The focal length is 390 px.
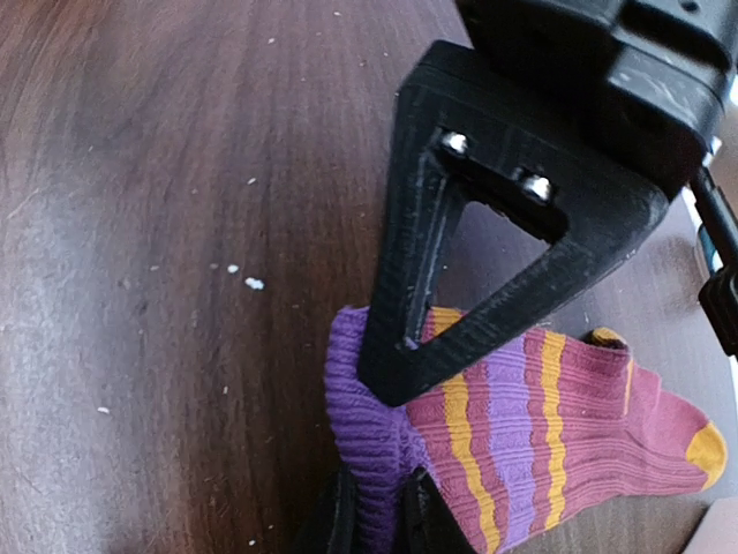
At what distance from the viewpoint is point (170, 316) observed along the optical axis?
8.8 centimetres

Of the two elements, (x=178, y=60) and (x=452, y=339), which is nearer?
(x=452, y=339)

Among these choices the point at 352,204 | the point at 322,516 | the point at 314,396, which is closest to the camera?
the point at 322,516

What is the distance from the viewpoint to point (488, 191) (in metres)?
0.10

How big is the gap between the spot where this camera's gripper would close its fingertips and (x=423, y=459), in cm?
1.5

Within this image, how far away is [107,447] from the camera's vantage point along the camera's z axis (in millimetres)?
70

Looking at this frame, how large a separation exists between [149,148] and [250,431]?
84 millimetres

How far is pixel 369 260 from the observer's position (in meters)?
0.12

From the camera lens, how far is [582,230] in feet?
0.22

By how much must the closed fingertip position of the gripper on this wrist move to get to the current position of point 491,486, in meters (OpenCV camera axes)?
(0.037, 0.015, 0.020)

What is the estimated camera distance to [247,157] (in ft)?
0.37

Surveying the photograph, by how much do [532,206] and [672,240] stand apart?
1.207 feet

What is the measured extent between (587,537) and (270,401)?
15.8cm

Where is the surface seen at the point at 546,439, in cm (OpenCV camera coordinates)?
(6.6, 6.4, 13.3)

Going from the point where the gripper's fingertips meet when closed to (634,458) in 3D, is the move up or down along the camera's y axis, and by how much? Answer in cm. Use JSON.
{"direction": "down", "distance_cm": 4.3}

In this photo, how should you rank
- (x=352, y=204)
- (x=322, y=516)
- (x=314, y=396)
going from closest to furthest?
(x=322, y=516)
(x=314, y=396)
(x=352, y=204)

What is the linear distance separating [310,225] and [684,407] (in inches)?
10.74

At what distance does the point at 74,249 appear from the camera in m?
0.08

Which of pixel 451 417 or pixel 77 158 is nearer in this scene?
pixel 77 158

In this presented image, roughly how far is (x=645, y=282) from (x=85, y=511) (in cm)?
32.2

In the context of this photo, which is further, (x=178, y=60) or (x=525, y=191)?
(x=178, y=60)

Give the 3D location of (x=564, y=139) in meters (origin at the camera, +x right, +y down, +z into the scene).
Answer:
(0.037, -0.027, 0.068)

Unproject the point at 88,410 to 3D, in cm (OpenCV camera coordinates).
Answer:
(-6.7, 3.2, 7.0)

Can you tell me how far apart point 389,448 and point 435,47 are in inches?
3.91

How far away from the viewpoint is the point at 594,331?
17.6 cm

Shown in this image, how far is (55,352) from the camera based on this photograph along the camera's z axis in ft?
0.23

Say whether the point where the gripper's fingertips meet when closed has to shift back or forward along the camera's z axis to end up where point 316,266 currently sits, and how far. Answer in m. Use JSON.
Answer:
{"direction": "forward", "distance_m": 0.021}
